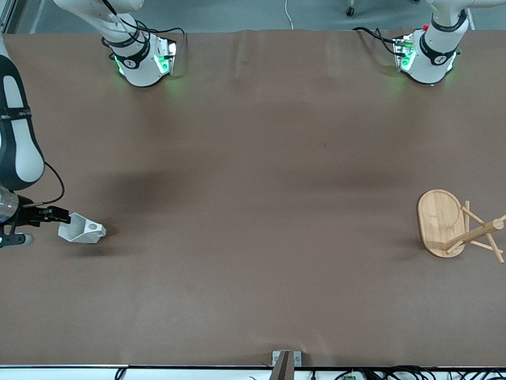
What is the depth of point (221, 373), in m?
0.965
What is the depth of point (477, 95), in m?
1.261
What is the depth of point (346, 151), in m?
1.191
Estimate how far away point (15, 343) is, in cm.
99.6
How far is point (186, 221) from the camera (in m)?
1.116
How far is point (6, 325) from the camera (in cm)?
101.0
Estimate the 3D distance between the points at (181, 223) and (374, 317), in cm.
66.0
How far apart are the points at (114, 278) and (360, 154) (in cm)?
89.0
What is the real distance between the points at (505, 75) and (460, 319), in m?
0.917
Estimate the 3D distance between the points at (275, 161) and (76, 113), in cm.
76.3
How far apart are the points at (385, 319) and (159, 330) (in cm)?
65.5
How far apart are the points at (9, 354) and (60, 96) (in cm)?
87.9
